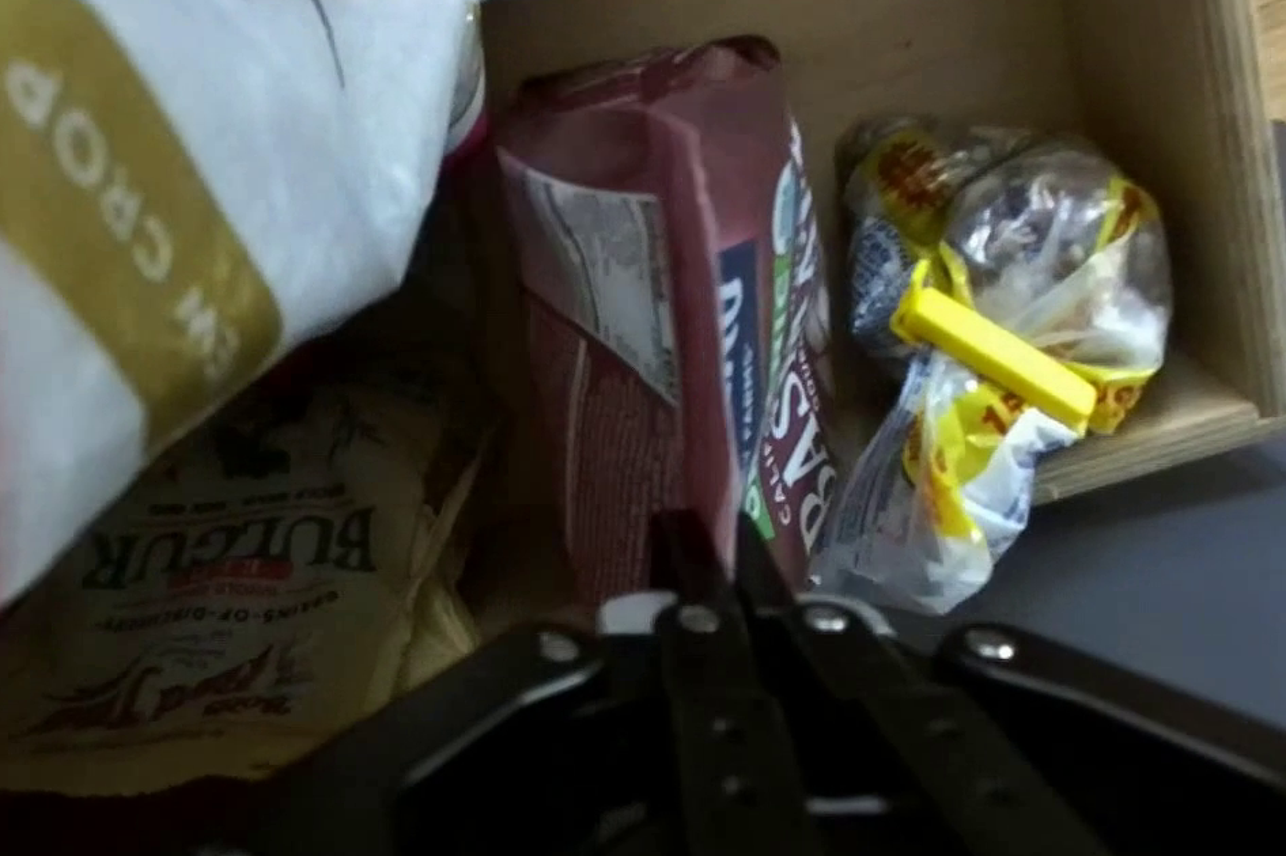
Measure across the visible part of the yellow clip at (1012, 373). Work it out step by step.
True span: about 5.6 cm
Endpoints: (905, 293), (1086, 428)
Span in the image = sqrt((1086 - 905)^2 + (428 - 293)^2) = 226 px
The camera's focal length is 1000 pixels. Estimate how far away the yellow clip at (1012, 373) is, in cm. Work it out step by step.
Distance from the camera = focal length * true span / span in the image = 1000 * 5.6 / 226 = 24.8 cm
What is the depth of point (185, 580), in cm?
28.0
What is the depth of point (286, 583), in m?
0.272
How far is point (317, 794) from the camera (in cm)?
9.5
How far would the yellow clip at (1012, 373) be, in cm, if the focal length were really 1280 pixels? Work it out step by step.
Distance from the camera = focal length * true span / span in the image = 1280 * 5.6 / 226 = 31.7 cm
